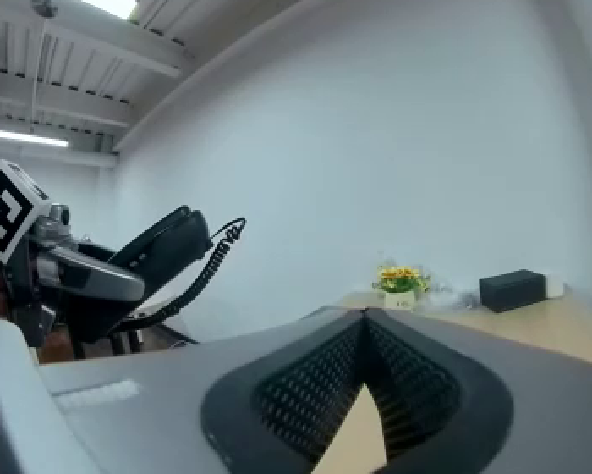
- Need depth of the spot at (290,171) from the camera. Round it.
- I'd estimate 1.5 meters.
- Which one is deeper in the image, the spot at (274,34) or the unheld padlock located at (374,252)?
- I don't see any unheld padlock in this image.
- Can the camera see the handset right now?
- yep
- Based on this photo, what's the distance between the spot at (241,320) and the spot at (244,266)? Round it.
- They're about 0.4 meters apart.
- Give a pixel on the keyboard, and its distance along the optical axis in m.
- I'd need a view that shows the keyboard, and this one doesn't.
